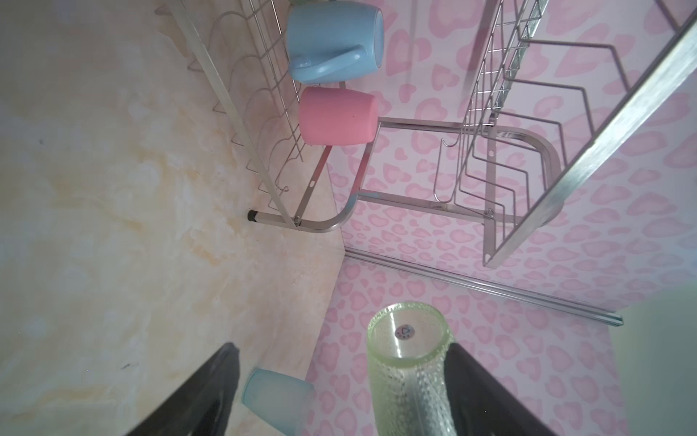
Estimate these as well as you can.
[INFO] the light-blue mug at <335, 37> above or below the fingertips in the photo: Above
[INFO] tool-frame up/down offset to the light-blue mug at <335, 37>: Up: 13 centimeters
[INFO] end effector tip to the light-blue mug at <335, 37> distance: 30 centimeters
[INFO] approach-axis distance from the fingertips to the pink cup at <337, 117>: 30 centimeters
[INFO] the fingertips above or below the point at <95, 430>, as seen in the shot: Above
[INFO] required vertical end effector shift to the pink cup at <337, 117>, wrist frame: Up: 5 centimeters
